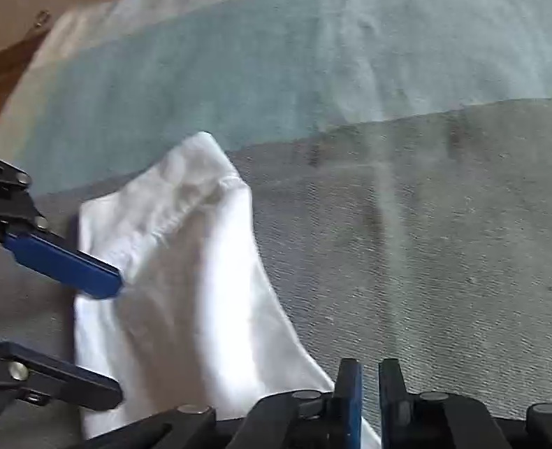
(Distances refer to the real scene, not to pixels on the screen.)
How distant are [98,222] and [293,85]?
13.6 centimetres

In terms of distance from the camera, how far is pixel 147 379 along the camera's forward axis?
0.699 ft

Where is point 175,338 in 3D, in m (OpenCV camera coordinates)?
(-0.045, 0.049, 0.221)

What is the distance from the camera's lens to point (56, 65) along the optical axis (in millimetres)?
433

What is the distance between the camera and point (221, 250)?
23.6 cm

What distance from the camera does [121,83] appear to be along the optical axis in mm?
368

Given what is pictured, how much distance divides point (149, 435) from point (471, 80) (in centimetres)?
24.8

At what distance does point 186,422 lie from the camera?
0.09 m

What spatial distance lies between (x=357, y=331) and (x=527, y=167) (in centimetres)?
11.0

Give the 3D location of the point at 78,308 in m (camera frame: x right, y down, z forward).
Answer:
(-0.099, 0.039, 0.244)

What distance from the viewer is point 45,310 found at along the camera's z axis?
25.9cm

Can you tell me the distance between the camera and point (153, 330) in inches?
8.96

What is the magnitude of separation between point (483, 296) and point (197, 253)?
12.9 centimetres

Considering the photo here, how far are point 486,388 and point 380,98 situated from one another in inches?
6.49

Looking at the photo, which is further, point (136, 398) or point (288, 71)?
point (288, 71)

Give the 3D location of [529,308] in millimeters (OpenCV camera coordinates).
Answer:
(96, 32, 180)

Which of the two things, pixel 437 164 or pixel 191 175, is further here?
pixel 191 175

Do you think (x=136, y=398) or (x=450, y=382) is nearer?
(x=450, y=382)

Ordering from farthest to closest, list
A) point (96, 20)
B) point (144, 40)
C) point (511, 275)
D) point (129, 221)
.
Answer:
1. point (96, 20)
2. point (144, 40)
3. point (129, 221)
4. point (511, 275)

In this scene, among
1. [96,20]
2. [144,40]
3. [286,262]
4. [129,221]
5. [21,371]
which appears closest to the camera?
[21,371]

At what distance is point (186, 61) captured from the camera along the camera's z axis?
1.168 feet

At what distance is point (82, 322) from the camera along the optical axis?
23.8 centimetres

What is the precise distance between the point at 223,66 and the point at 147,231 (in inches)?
5.26
